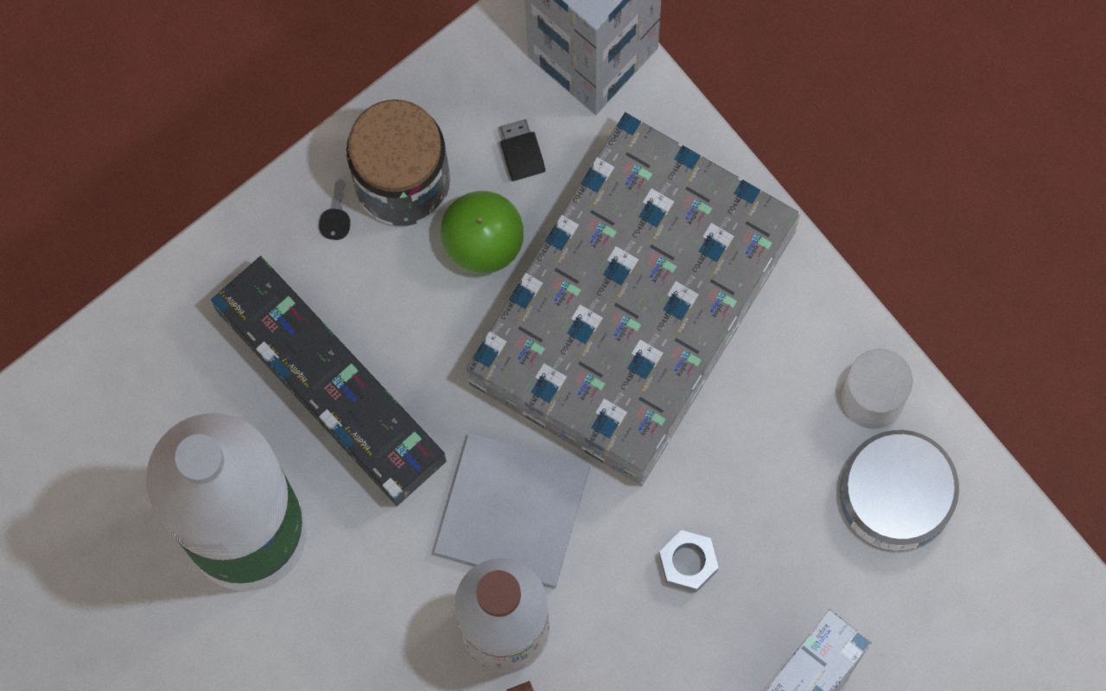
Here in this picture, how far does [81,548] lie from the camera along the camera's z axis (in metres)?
2.471

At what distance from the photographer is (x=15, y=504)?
247.9 centimetres

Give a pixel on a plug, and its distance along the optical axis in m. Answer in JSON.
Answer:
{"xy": [521, 150], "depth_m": 2.520}

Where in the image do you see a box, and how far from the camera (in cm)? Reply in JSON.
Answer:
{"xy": [632, 298], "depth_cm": 244.2}

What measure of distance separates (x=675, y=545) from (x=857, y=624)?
0.478 ft

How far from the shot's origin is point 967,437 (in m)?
2.481

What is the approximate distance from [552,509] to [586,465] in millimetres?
41

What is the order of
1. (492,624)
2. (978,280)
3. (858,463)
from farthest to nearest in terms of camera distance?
1. (978,280)
2. (858,463)
3. (492,624)

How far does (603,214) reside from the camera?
2.456m

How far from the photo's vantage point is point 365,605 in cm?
246.0

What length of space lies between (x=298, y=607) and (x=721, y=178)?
0.441 m

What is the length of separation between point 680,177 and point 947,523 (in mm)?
318

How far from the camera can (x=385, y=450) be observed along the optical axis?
8.017ft

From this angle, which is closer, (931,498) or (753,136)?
(931,498)

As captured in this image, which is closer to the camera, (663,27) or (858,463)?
(858,463)

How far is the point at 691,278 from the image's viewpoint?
2445 mm

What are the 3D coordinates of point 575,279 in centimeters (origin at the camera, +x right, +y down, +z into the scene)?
(1.7, -4.8, 244.6)

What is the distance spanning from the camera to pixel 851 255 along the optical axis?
11.056 feet

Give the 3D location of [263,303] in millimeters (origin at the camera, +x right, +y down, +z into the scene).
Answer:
(-213, -31, 2468)
